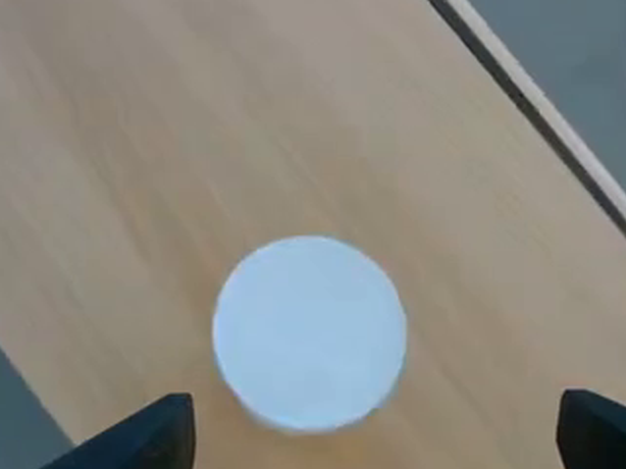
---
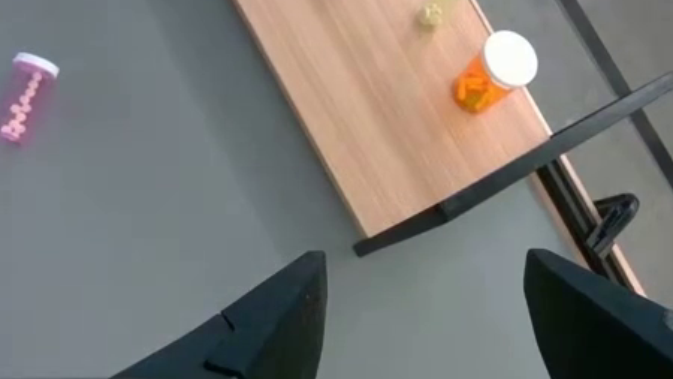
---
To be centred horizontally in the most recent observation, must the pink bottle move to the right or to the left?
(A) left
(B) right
(B)
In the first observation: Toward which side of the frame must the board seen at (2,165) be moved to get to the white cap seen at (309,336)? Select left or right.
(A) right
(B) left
(A)
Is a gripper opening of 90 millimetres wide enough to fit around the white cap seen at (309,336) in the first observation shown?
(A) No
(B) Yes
(B)
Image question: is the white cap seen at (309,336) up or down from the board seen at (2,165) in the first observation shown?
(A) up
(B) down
(B)
